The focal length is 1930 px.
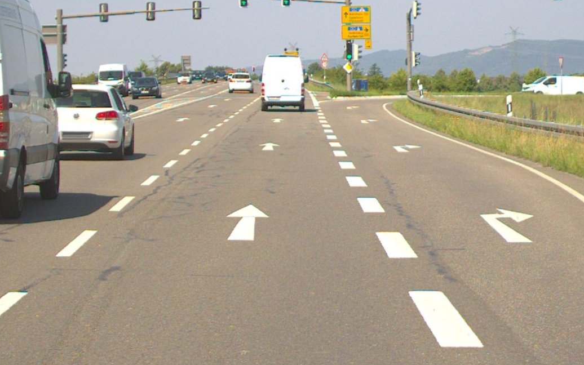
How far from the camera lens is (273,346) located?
1123 cm

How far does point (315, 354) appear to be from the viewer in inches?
432

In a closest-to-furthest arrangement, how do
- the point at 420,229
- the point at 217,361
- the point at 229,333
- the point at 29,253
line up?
the point at 217,361 < the point at 229,333 < the point at 29,253 < the point at 420,229

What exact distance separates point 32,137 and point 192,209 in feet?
8.28

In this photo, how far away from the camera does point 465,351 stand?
11155 mm

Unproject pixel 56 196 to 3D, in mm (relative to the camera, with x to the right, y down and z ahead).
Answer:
(-3008, 179, 24801)

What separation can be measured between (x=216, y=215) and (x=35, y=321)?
370 inches

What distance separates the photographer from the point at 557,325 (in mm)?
12313

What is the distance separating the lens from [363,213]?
73.7 feet

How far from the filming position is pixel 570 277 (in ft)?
50.5

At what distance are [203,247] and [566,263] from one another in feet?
11.4

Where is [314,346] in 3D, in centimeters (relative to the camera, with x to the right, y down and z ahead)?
(13, 94, 1123)

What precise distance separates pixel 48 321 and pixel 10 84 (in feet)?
26.0

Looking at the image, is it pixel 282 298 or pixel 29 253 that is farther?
pixel 29 253

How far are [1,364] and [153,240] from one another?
798cm

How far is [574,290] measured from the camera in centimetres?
1437

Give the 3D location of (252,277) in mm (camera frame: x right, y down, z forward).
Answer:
(-306, 743, 15161)

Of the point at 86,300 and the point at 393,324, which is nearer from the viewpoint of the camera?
the point at 393,324

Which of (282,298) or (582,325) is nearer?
(582,325)

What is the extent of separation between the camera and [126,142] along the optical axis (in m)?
36.9

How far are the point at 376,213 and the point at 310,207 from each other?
126 cm

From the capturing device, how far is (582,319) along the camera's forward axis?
1263cm

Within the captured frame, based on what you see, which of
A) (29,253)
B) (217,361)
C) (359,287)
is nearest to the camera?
(217,361)
